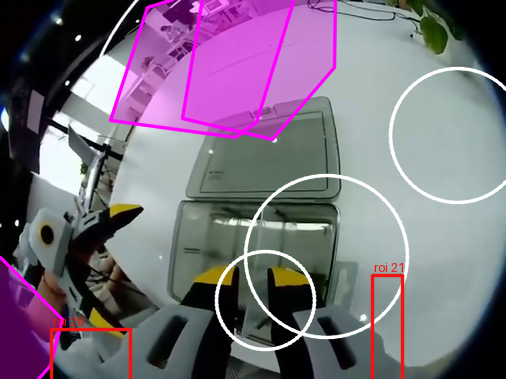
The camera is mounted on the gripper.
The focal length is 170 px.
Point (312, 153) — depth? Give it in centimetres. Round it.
14 centimetres
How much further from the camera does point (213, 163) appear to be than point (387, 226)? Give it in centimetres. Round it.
8 centimetres
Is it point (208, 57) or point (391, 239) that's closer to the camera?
point (391, 239)
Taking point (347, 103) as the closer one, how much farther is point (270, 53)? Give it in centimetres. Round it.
12 centimetres
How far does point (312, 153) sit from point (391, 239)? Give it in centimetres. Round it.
11 centimetres
